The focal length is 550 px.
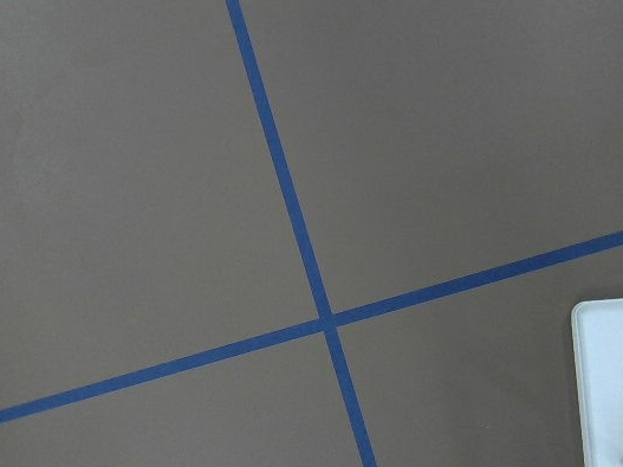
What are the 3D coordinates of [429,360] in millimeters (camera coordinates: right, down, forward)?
(88, 94, 407)

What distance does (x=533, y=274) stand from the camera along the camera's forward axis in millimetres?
405

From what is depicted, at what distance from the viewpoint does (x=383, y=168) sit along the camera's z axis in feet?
1.366

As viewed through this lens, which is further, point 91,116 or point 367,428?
point 91,116

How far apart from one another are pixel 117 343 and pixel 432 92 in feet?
1.012

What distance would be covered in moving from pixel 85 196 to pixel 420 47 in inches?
11.13

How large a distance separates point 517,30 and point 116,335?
38.2 cm

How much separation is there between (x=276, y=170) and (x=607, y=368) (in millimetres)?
281

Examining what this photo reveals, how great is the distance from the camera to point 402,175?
1.362 ft

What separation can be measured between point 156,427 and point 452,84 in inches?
13.59

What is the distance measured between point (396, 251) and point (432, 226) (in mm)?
32

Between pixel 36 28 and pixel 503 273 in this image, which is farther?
pixel 36 28

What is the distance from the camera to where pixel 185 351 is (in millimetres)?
422

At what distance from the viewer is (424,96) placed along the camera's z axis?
1.366 feet

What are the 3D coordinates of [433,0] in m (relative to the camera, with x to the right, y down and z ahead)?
(0.091, -0.174, 0.419)

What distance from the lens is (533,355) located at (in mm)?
402

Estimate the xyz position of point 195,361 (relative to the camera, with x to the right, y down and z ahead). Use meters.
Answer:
(-0.090, 0.099, 0.421)

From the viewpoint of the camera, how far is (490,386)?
0.403 meters

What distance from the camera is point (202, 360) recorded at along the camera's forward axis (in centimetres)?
42.0

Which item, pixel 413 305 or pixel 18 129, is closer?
pixel 413 305

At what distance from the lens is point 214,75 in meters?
0.430
